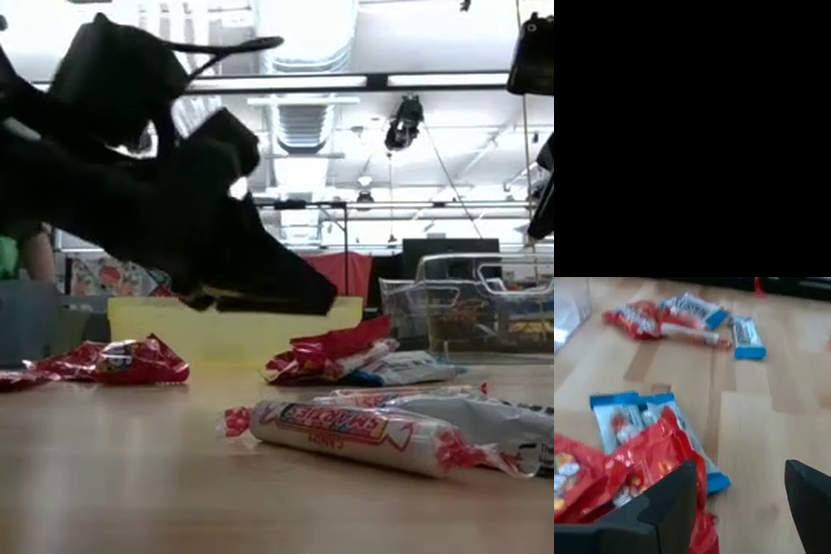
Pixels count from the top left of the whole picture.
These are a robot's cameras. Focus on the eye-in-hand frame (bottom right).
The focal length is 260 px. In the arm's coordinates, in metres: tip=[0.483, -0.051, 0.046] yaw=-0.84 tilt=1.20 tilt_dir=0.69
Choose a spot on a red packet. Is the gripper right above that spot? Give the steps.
Red packet: pixel (648, 476)
Spot straight below the gripper: (726, 527)
Error right in the image ~ -0.042 m
Error up in the image ~ 0.011 m
Image right, in the arm's axes = (cos(yaw), sin(yaw)) = (cos(-0.84), sin(-0.84)) = (0.667, -0.745)
Image up, in the arm's axes = (-sin(yaw), cos(yaw)) = (0.745, 0.667)
Move = error right * image right + error up * image up = -0.042 * (0.667, -0.745) + 0.011 * (0.745, 0.667) = (-0.020, 0.039) m
New position = tip + move = (0.483, -0.051) + (-0.020, 0.039) = (0.463, -0.012) m
Length of the move = sqrt((-0.020)**2 + 0.039**2) = 0.044 m
Lined up (within 0.02 m)? 0.044 >= 0.02, so no
